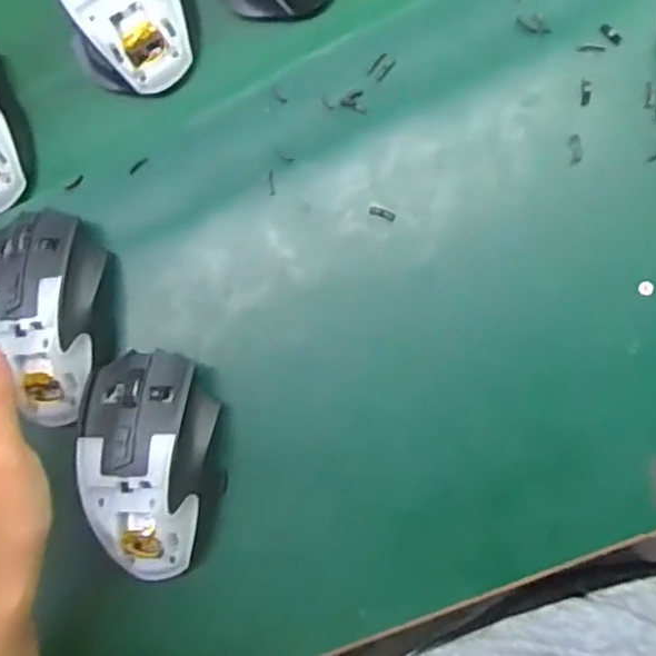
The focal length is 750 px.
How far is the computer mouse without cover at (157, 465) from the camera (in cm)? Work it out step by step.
Edge pixels: (154, 350), (141, 580)
Real size ≈ 11.9 cm
Size in pixels = √((154 - 141)² + (580 - 350)²) = 230 px
Depth = focal length × real size / size in pixels = 750 × 11.9 / 230 = 38.8 cm
